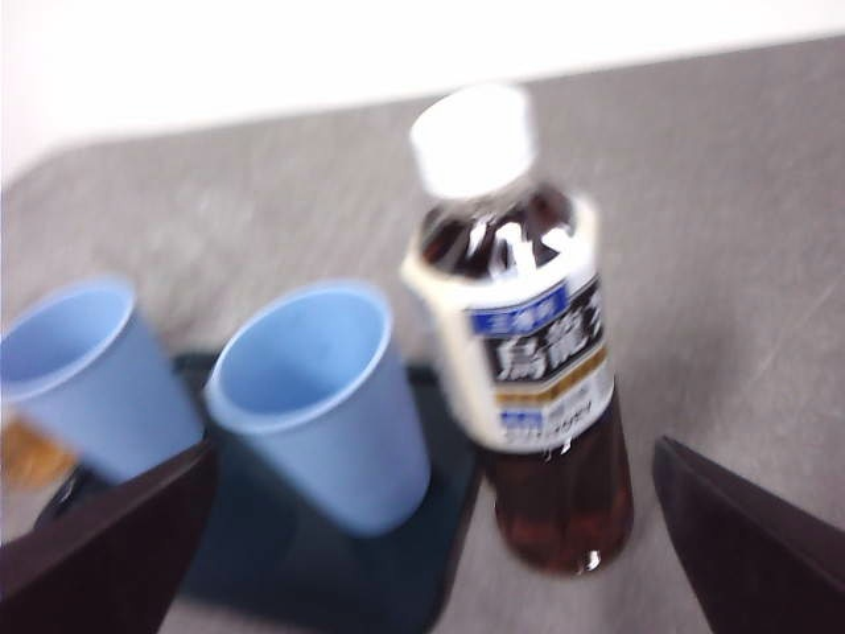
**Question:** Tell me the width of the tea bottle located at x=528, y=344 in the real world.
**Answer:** Approximately 54 millimeters.

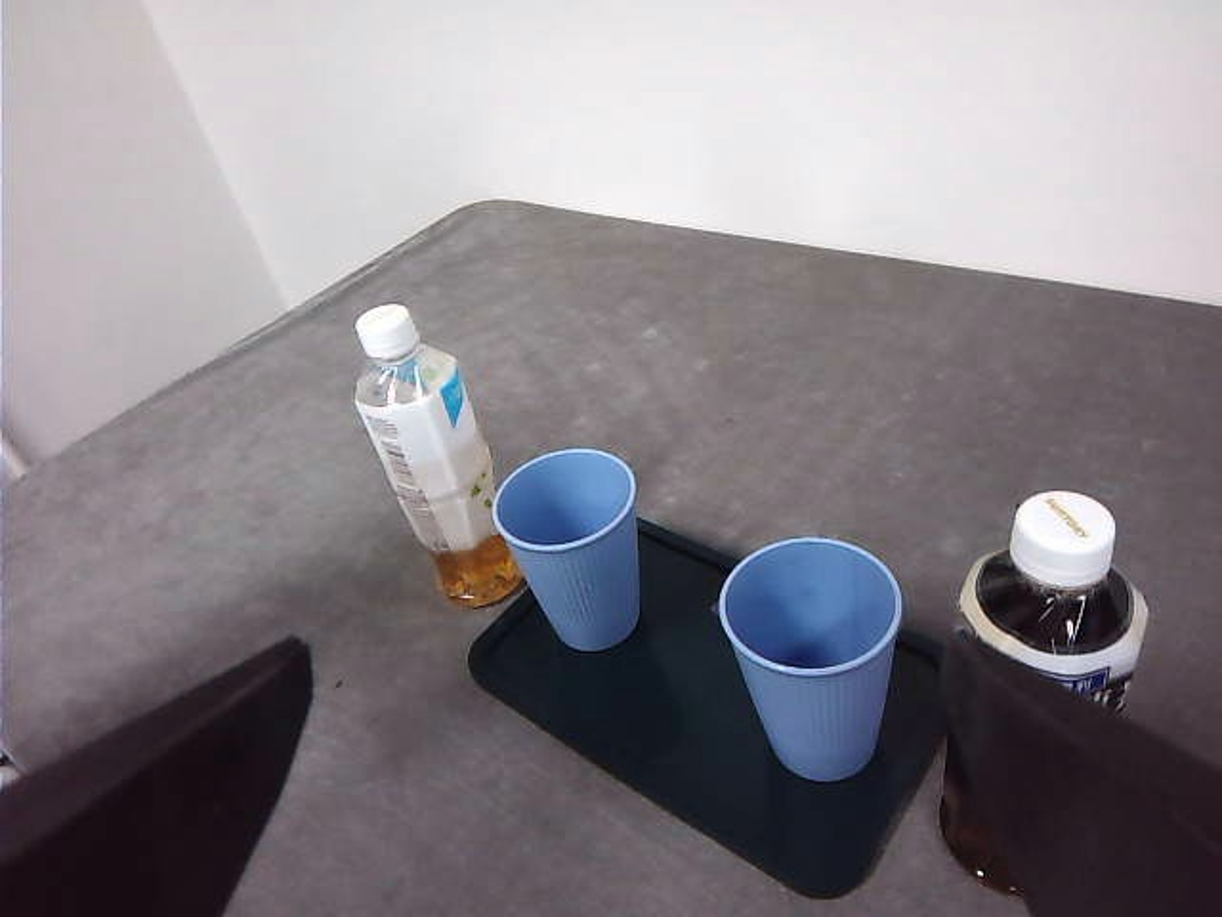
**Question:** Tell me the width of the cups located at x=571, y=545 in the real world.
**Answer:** Approximately 73 millimeters.

